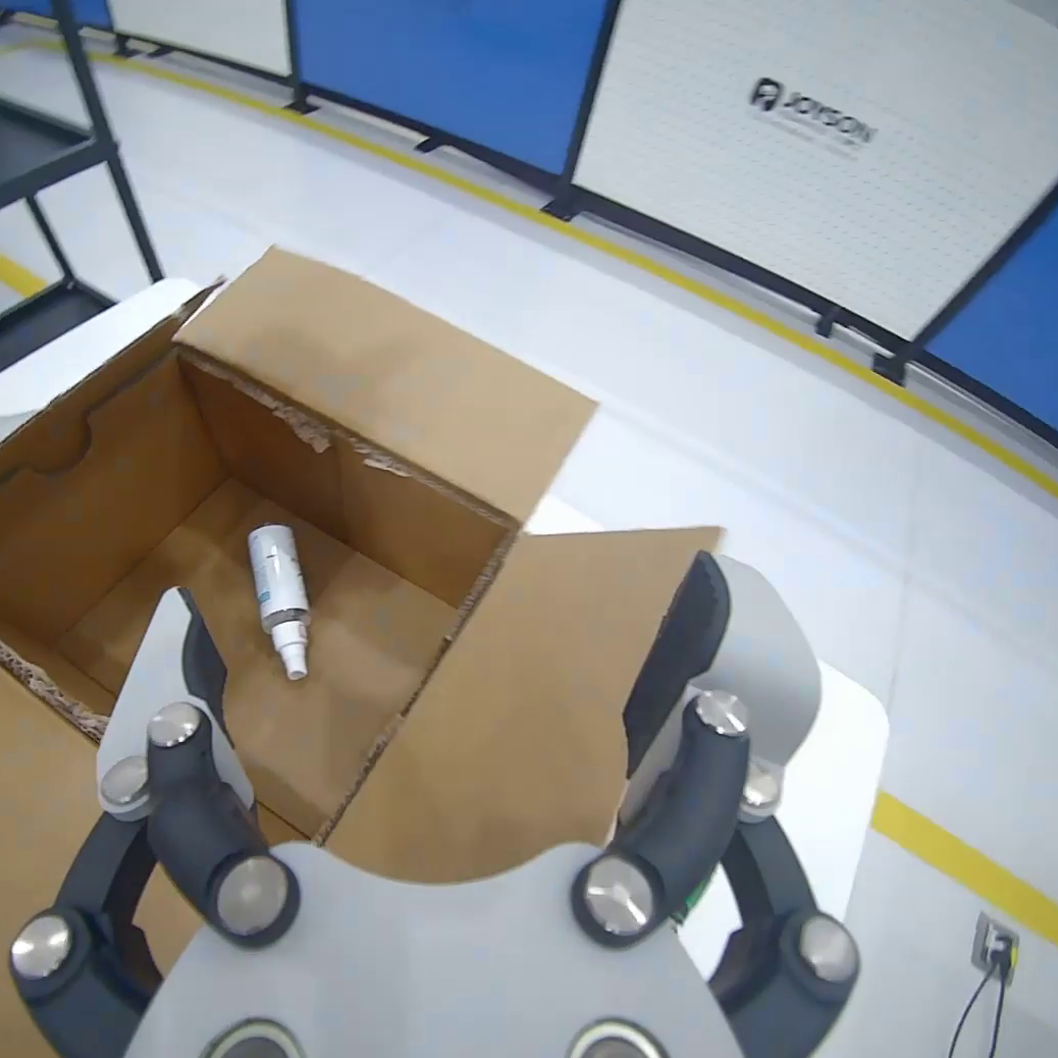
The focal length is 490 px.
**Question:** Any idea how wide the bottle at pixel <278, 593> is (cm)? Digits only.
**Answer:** 3.9

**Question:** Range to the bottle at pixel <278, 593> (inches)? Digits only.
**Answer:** 15.3

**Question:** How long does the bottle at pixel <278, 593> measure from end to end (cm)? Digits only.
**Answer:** 13.1

